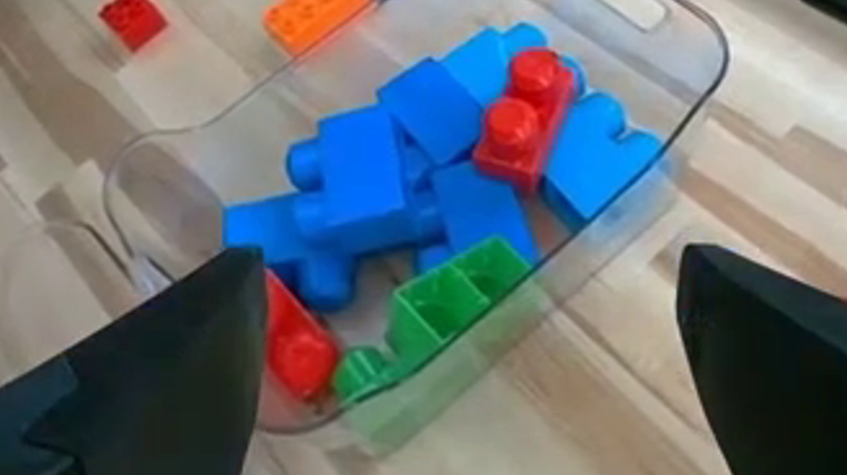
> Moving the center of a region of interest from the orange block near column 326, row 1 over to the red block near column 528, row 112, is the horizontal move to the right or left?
right
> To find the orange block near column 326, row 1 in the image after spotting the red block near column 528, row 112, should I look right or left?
left
